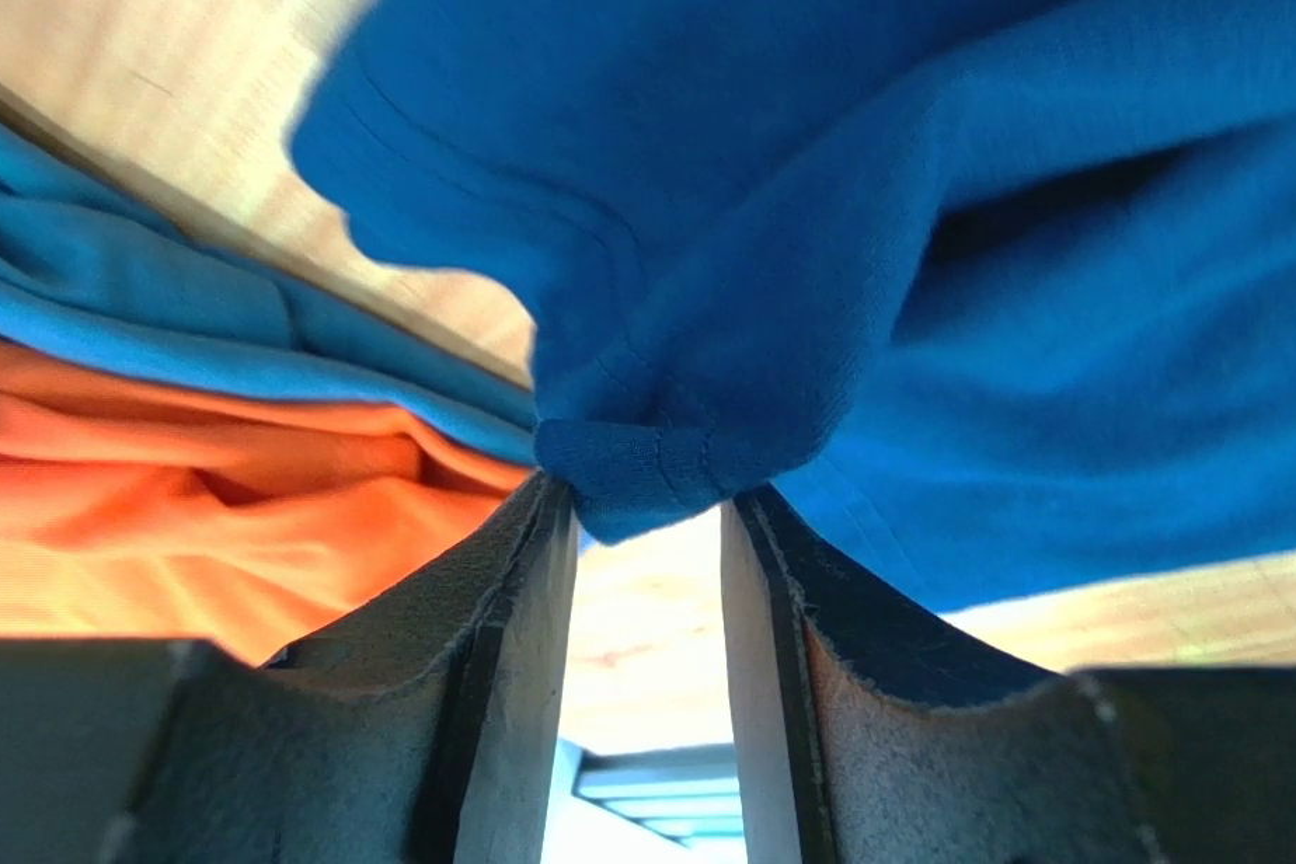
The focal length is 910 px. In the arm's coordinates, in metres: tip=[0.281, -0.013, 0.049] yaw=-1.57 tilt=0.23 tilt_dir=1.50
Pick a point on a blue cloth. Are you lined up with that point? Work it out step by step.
Blue cloth: pixel (981, 171)
Going straight down, the gripper lands at: (701, 309)
Offset right in the picture: about 0.039 m
Offset up in the picture: about 0.052 m
Picture right, in the arm's axes = (cos(yaw), sin(yaw)) = (cos(-1.57), sin(-1.57)) = (0.001, -1.000)
Picture up, in the arm's axes = (-sin(yaw), cos(yaw)) = (1.000, 0.001)
Move = offset right * picture right + offset up * picture up = 0.039 * (0.001, -1.000) + 0.052 * (1.000, 0.001) = (0.052, -0.039) m
Goal = tip + move = (0.281, -0.013) + (0.052, -0.039) = (0.333, -0.052) m
Length of the move = sqrt(0.052^2 + (-0.039)^2) = 0.065 m
Lined up (within 0.02 m)? 0.065 >= 0.02, so no
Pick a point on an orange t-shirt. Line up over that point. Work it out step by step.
Orange t-shirt: pixel (2, 494)
Going straight down, the gripper lands at: (701, 309)
Offset right in the picture: about -0.127 m
Offset up in the picture: about -0.025 m
Picture right, in the arm's axes = (cos(yaw), sin(yaw)) = (cos(-1.57), sin(-1.57)) = (0.001, -1.000)
Picture up, in the arm's axes = (-sin(yaw), cos(yaw)) = (1.000, 0.001)
Move = offset right * picture right + offset up * picture up = -0.127 * (0.001, -1.000) + (-0.025) * (1.000, 0.001) = (-0.025, 0.127) m
Goal = tip + move = (0.281, -0.013) + (-0.025, 0.127) = (0.256, 0.114) m
Length of the move = sqrt((-0.025)^2 + 0.127^2) = 0.129 m
Lined up before the move (within 0.02 m)? 0.129 >= 0.02, so no
